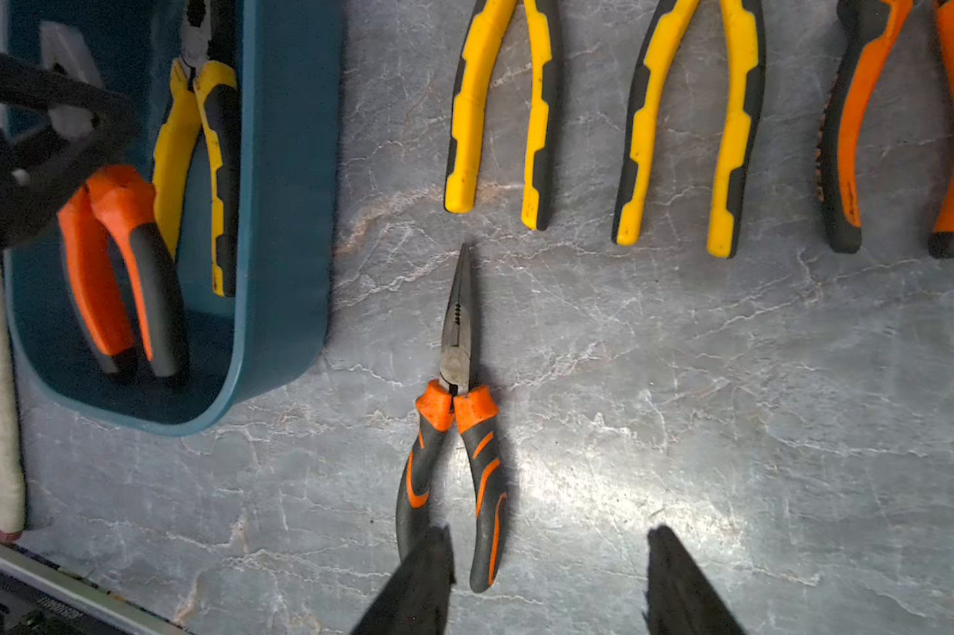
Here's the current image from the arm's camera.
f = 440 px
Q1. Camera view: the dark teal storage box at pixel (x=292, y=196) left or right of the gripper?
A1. left

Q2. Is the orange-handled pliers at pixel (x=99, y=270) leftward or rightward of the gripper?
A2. left

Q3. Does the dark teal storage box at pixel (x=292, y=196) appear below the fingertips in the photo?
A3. no

